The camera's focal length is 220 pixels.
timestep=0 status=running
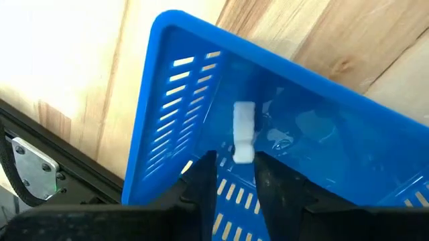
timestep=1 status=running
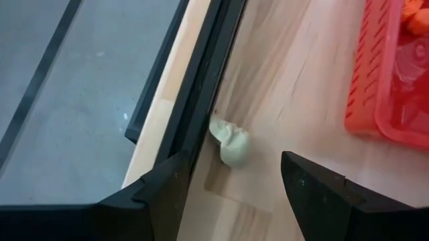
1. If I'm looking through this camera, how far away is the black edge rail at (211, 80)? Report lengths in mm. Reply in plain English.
From the viewpoint of this photo, the black edge rail at (211, 80) is 128 millimeters away.
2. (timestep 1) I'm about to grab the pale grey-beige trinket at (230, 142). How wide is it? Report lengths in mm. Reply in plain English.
To grasp the pale grey-beige trinket at (230, 142), the gripper must open about 19 millimeters.
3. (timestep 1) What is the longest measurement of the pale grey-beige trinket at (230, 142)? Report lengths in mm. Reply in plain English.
From one end to the other, the pale grey-beige trinket at (230, 142) is roughly 29 millimeters.
